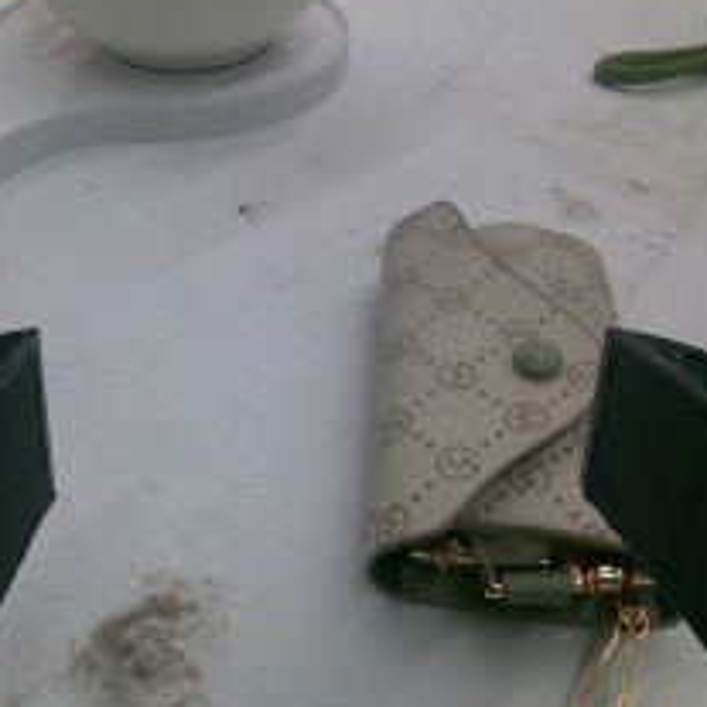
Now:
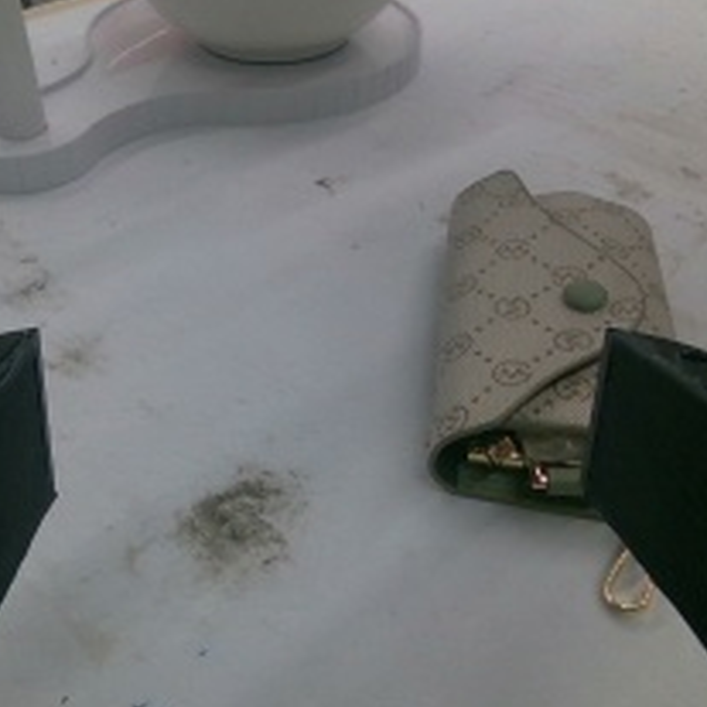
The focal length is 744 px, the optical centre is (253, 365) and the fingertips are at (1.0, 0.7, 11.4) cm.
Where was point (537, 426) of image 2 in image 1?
[489, 526]
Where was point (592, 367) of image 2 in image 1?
[551, 448]
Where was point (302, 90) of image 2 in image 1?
[221, 100]
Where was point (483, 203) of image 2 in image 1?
[419, 240]
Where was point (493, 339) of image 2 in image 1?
[435, 417]
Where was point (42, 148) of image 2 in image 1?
out of view
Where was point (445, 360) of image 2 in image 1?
[382, 441]
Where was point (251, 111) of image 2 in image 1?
[164, 125]
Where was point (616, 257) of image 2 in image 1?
[569, 306]
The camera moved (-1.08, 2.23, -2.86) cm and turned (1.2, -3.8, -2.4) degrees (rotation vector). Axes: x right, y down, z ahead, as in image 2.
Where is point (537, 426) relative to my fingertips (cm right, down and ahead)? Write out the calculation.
Match in image 1: (489, 526)
Lens distortion: small
With the camera's turn undone = (489, 526) rotated by (-1.2, 3.8, 2.4) degrees = (538, 557)
Disparity in y = 557 - 426 = 131 px
Pixels from centre = 557 - 365 = 192 px
Depth = (focal length × move down - pixels from centre × move ahead) / disparity = (744 × 2.23 - 192 × (-2.86)) / 131 = (1659.12 - (-549.12)) / 131 = 2208.24 / 131 = 16.9 cm
Right of the camera = (x - centre x) × depth / focal length = (537 - 253) × 16.9 / 744 = 6.5 cm
Down from the camera = (y - centre y) × depth / focal length = (426 - 365) × 16.9 / 744 = 1.4 cm
From the fingertips = (right, down, depth) - fingertips = (6.5, 1.4, 16.9) - (1.0, 0.7, 11.4) = (5.5, 0.7, 5.5) cm
Is that point where the fingertips would close? no
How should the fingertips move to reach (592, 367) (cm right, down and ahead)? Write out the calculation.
Match in image 1: (551, 448)
Lens distortion: small
With the camera's turn undone = (551, 448) rotated by (-1.2, 3.8, 2.4) degrees = (607, 480)
Disparity in y = 480 - 367 = 113 px
Pixels from centre = 480 - 365 = 115 px
Depth = (focal length × move down - pixels from centre × move ahead) / disparity = (744 × 2.23 - 115 × (-2.86)) / 113 = (1659.12 - (-328.9)) / 113 = 1988.02 / 113 = 17.6 cm
Right of the camera = (x - centre x) × depth / focal length = (592 - 253) × 17.6 / 744 = 8.0 cm
Down from the camera = (y - centre y) × depth / focal length = (367 - 365) × 17.6 / 744 = 0.0 cm
From the fingertips = (right, down, depth) - fingertips = (8.0, 0.0, 17.6) - (1.0, 0.7, 11.4) = (7.0, -0.7, 6.2) cm
Is that point where the fingertips would close? no
